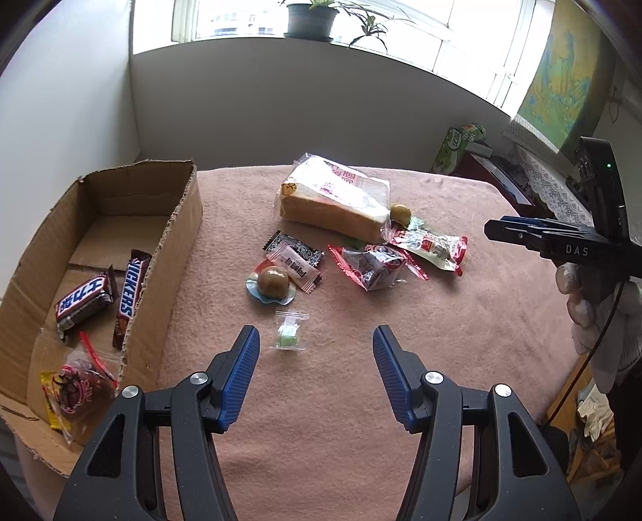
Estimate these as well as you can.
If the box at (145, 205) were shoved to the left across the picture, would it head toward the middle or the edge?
the edge
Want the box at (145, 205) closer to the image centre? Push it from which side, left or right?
left
